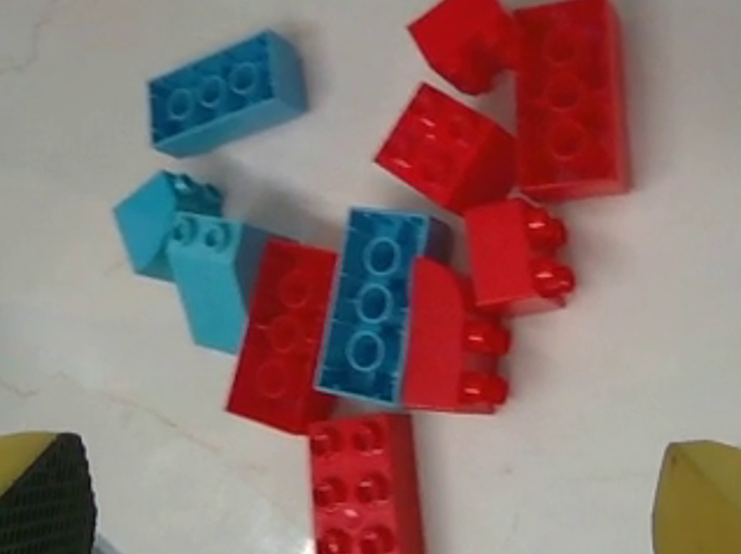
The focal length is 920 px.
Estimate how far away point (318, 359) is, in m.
0.315
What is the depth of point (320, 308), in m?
0.320
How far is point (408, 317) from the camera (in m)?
0.291
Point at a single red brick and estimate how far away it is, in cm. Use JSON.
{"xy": [369, 520], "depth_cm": 29.2}
